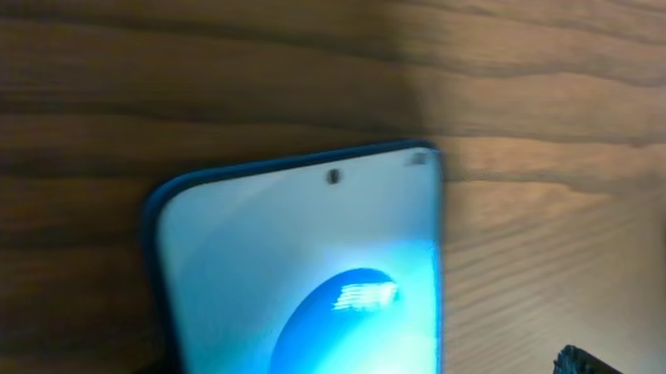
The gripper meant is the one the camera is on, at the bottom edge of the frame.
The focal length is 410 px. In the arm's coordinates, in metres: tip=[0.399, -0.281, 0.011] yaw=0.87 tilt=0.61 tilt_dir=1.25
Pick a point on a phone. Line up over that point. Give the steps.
Phone: at (293, 241)
Where the gripper would land: (353, 344)
Error right in the picture: about -0.015 m
Error up in the picture: about 0.030 m
Picture right, in the arm's axes = (cos(yaw), sin(yaw)) = (cos(0.87), sin(0.87)) = (0.645, 0.764)
Picture up, in the arm's axes = (-sin(yaw), cos(yaw)) = (-0.764, 0.645)
Move = error right * picture right + error up * picture up = -0.015 * (0.645, 0.764) + 0.030 * (-0.764, 0.645) = (-0.033, 0.008) m
Target = tip + move = (0.399, -0.281) + (-0.033, 0.008) = (0.366, -0.273) m
Length of the move = sqrt((-0.033)^2 + 0.008^2) = 0.034 m
Lined up before moving (within 0.02 m)? 0.034 >= 0.02, so no
